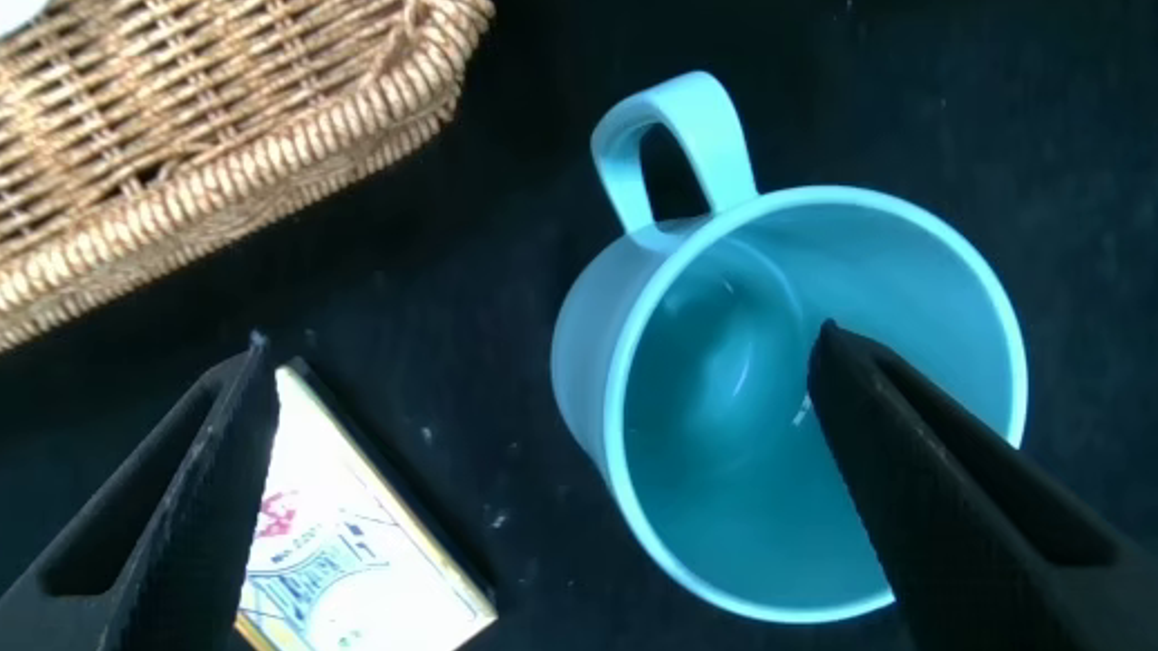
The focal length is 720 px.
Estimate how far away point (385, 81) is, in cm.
13.9
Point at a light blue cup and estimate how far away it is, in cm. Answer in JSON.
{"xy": [700, 305], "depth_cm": 21.0}
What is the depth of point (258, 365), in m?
0.111
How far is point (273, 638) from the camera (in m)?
0.209
